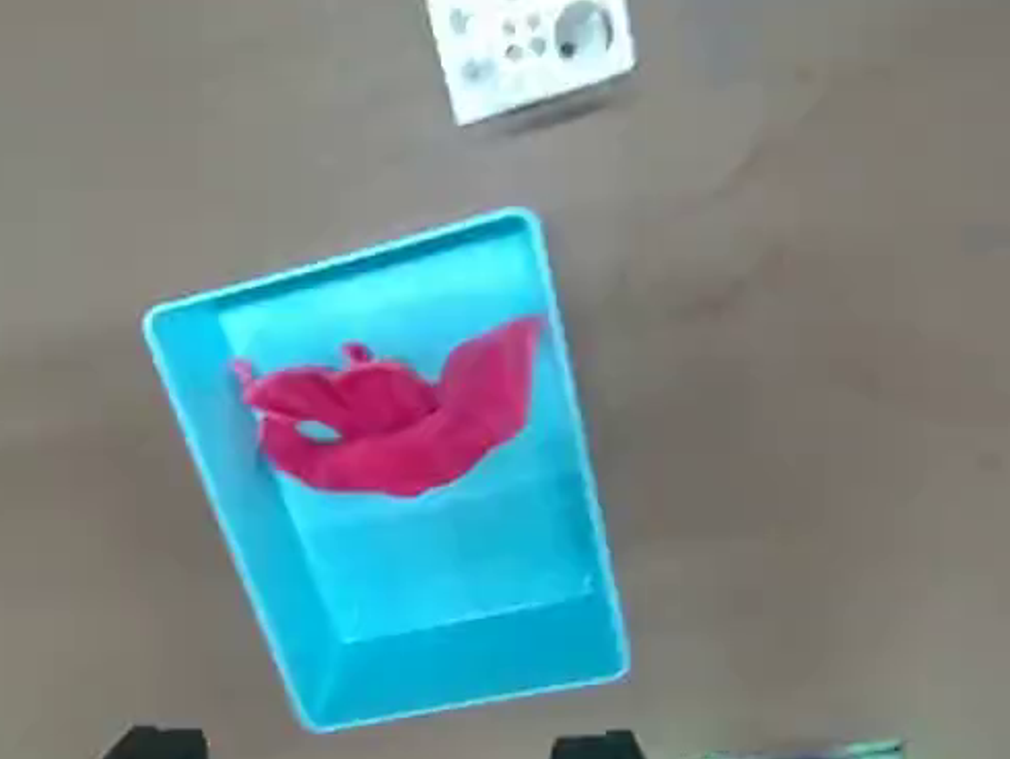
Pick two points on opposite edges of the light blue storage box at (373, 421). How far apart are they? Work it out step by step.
True size: about 32.9 cm
Endpoints: (339, 259), (435, 711)
Size in pixels = sqrt((435 - 339)^2 + (711 - 259)^2) = 462 px
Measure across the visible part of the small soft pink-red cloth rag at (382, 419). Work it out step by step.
True size: about 20.1 cm
Endpoints: (261, 438), (530, 397)
Size in pixels = sqrt((530 - 261)^2 + (438 - 397)^2) = 272 px
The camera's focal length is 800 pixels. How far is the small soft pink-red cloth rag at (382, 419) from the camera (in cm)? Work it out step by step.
Depth = focal length * true size / size in pixels = 800 * 20.1 / 272 = 59.1 cm
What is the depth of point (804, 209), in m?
0.521
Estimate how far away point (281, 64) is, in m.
0.508
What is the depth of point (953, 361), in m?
0.553
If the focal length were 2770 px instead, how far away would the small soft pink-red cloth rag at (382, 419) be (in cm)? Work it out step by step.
Depth = focal length * true size / size in pixels = 2770 * 20.1 / 272 = 204.7 cm
